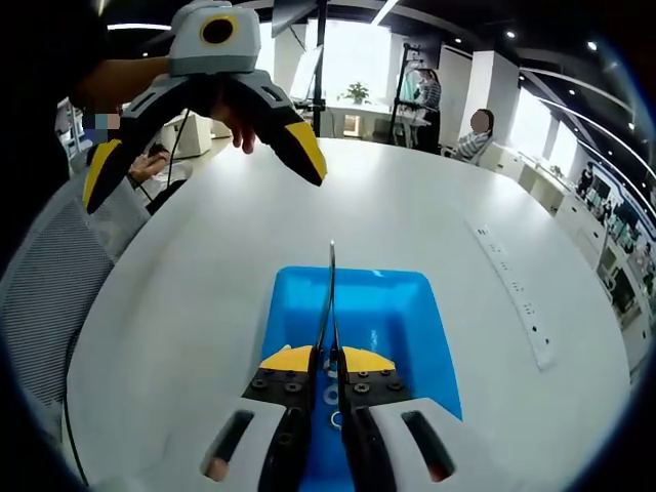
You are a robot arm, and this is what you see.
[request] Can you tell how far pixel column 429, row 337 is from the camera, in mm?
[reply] 141 millimeters
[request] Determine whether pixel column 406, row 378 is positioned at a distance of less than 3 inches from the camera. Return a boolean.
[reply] false
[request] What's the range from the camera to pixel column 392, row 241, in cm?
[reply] 28.1 centimeters
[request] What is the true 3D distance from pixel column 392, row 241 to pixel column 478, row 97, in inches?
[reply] 168.6 inches
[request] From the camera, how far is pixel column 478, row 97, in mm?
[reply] 2419 millimeters
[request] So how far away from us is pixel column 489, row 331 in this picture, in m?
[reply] 0.181 meters
